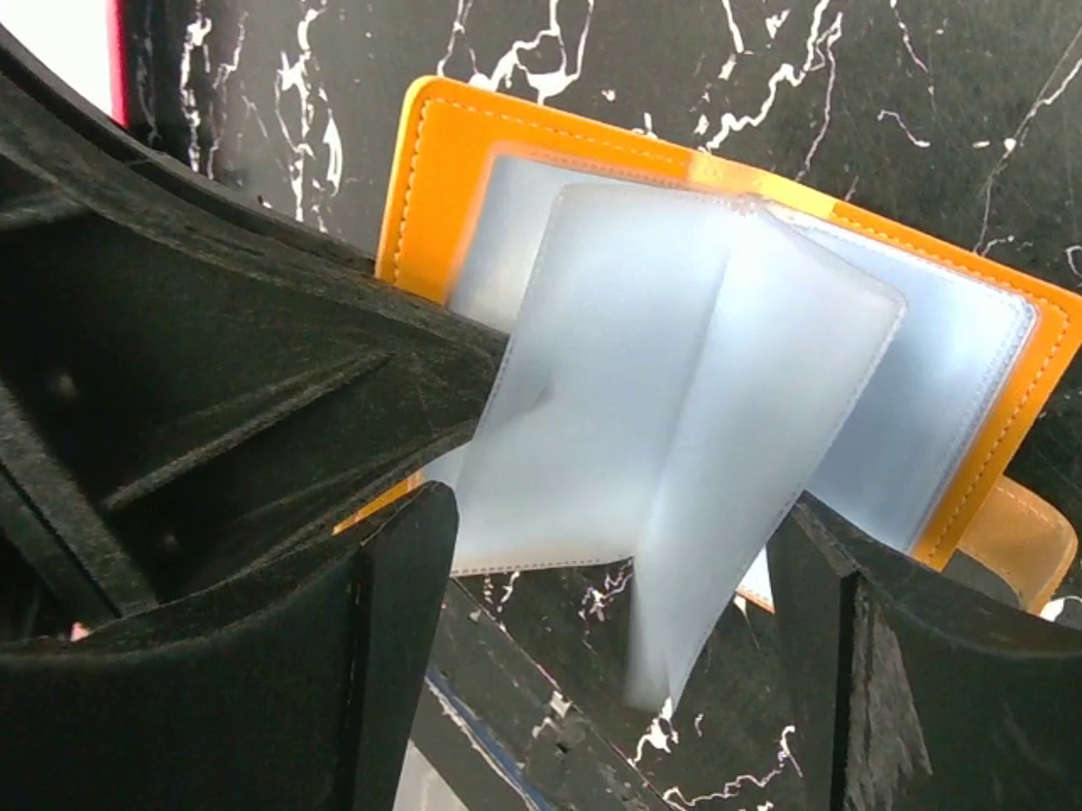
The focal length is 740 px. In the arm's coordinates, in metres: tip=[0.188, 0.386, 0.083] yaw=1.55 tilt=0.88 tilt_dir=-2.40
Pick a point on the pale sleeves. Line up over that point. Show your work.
Pale sleeves: pixel (687, 374)
Where the gripper would land: (641, 483)
Gap right in the image ~ 0.009 m
Gap up in the image ~ 0.025 m
Image right, in the arm's axes = (cos(yaw), sin(yaw)) = (cos(1.55), sin(1.55)) = (0.021, 1.000)
Image up, in the arm's axes = (-sin(yaw), cos(yaw)) = (-1.000, 0.021)
Move = gap right * image right + gap up * image up = 0.009 * (0.021, 1.000) + 0.025 * (-1.000, 0.021) = (-0.025, 0.010) m
Target = tip + move = (0.188, 0.386) + (-0.025, 0.010) = (0.163, 0.396) m
Distance to move = sqrt((-0.025)**2 + 0.010**2) = 0.027 m
Lined up to begin with (within 0.02 m)? 0.027 >= 0.02, so no
